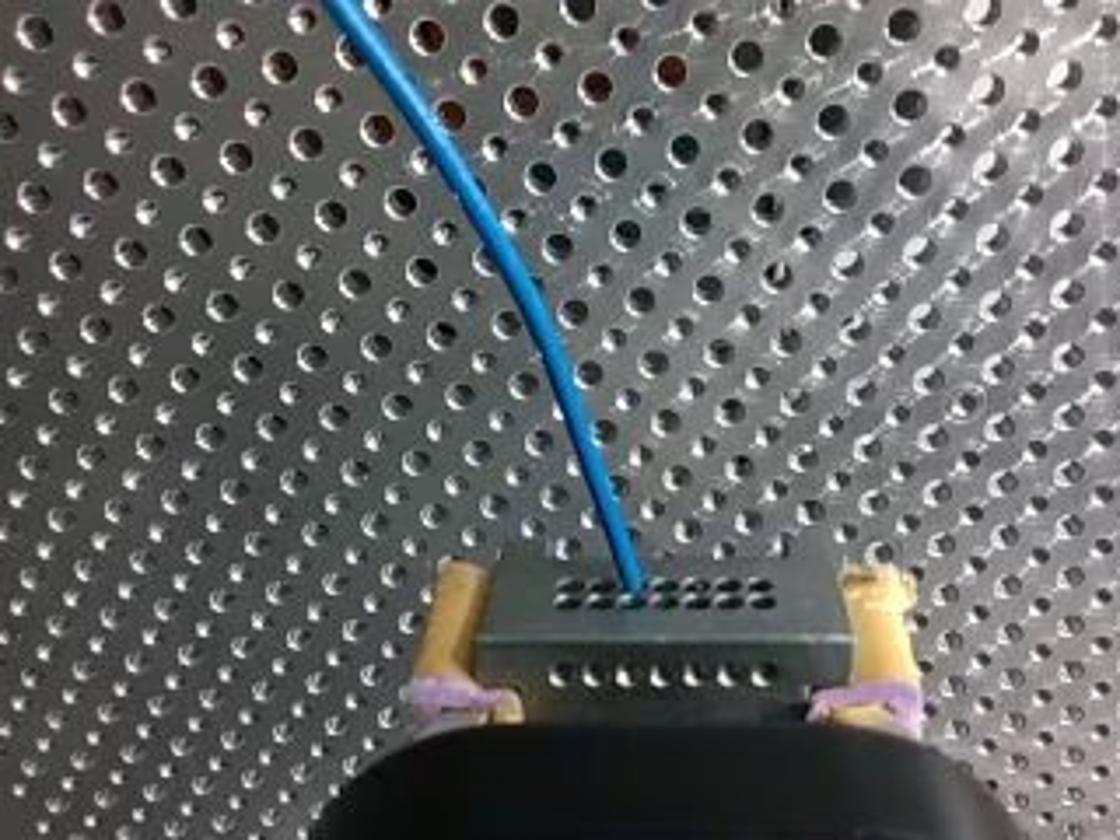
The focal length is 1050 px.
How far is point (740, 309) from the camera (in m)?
0.31
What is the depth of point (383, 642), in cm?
36.7
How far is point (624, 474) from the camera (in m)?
0.33
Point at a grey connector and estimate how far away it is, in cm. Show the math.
Pixel: (663, 621)
Endpoints: (477, 635), (852, 635)
Span in pixels = 852 - 477 = 375 px
Actual span ≈ 4.0 cm
Distance from the camera = focal length * actual span / span in pixels = 1050 * 4.0 / 375 = 11.2 cm
